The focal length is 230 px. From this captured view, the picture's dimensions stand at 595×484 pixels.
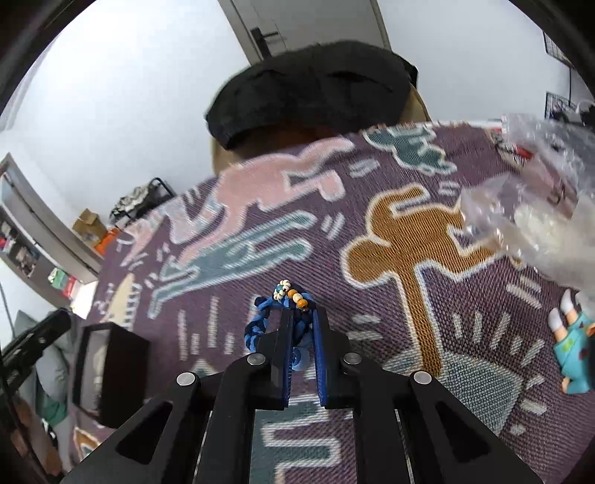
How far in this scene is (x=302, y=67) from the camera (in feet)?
1.224

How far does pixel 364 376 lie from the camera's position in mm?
66

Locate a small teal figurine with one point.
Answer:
(573, 350)

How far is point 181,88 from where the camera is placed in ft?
3.409

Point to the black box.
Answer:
[112,372]

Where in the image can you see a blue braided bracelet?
[294,298]

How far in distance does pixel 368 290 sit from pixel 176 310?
0.209 m

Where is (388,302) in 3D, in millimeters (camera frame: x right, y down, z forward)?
(67, 35, 164)

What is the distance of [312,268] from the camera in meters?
0.206

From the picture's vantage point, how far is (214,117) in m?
0.427

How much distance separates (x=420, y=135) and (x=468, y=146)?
0.239 feet

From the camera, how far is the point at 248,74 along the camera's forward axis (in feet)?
1.321

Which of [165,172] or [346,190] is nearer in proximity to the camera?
[346,190]

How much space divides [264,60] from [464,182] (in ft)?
1.707

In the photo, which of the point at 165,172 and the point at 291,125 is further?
the point at 165,172

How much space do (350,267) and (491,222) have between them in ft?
0.408

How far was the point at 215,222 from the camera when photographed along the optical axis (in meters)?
0.306

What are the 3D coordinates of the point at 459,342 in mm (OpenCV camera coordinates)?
(111, 61, 125)

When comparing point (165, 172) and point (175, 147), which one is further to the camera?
point (165, 172)

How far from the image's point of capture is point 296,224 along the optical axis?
246 mm
